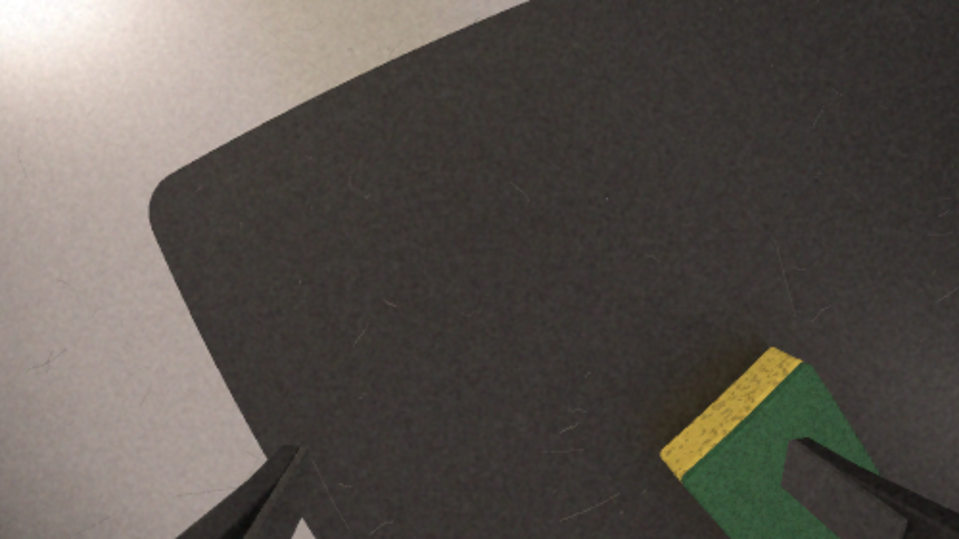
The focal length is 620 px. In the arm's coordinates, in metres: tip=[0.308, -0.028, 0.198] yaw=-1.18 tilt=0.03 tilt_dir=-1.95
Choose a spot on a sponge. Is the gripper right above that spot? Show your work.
Sponge: at (750, 467)
Where the gripper would land: (509, 352)
Offset right in the image ≈ 0.086 m
Offset up in the image ≈ -0.035 m
Image right, in the arm's axes = (cos(yaw), sin(yaw)) = (cos(-1.18), sin(-1.18)) = (0.381, -0.925)
Image up, in the arm's axes = (-sin(yaw), cos(yaw)) = (0.925, 0.381)
Move = offset right × image right + offset up × image up = 0.086 × (0.381, -0.925) + (-0.035) × (0.925, 0.381) = (0.000, -0.093) m
Goal = tip + move = (0.308, -0.028) + (0.000, -0.093) = (0.308, -0.121) m
Distance to move = √(0.000² + (-0.093)²) = 0.093 m
Lined up (within 0.02 m)? 0.093 ≥ 0.02, so no
